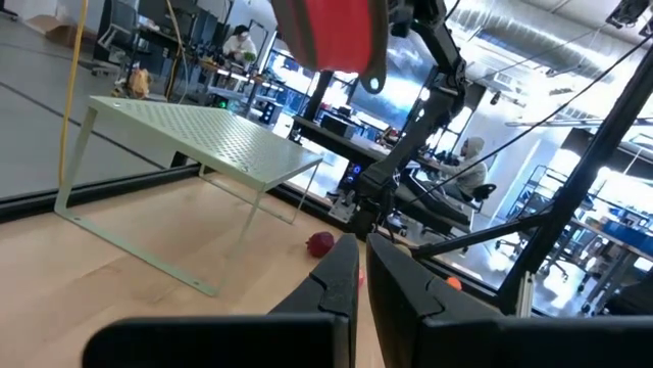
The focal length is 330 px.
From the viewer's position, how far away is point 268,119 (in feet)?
14.149

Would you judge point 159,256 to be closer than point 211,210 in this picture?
Yes

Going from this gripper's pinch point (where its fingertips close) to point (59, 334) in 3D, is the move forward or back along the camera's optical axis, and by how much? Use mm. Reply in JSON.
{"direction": "forward", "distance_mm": 152}

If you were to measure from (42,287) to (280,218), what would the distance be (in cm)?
41.4

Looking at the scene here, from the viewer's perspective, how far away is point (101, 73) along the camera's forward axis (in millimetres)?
4117

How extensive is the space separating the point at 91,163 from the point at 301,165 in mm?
2361

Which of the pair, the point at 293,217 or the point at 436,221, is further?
the point at 436,221

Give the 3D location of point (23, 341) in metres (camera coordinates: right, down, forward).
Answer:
(-0.228, 0.116, 0.246)

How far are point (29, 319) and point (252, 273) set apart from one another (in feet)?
0.777

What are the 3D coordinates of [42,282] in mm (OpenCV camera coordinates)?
(-263, 87, 300)

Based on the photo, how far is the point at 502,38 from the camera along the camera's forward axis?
3.981 metres

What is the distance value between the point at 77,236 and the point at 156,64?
3.968 metres

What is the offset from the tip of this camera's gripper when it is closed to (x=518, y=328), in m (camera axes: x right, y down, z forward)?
(0.010, -0.004, -0.075)

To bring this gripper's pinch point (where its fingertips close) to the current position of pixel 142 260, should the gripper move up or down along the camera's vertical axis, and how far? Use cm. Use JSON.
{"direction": "down", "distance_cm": 6.6}

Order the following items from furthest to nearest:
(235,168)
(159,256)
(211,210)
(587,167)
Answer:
(587,167), (211,210), (159,256), (235,168)

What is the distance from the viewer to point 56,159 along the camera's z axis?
2.143 metres

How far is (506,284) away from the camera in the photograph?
0.732 meters

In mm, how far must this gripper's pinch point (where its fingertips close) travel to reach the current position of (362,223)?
668

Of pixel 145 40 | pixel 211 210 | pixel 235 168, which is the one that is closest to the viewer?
pixel 235 168

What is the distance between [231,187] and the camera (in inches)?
27.85

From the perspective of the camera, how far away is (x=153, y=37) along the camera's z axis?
3.513 metres

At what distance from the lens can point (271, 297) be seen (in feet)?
1.392

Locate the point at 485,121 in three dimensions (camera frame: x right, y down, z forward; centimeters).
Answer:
(222.8, -94.4, 469.7)

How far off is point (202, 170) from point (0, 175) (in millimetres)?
1831

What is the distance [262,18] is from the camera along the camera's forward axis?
426.6 cm

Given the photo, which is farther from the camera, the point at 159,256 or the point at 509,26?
the point at 509,26

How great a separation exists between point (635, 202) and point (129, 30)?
238.71 inches
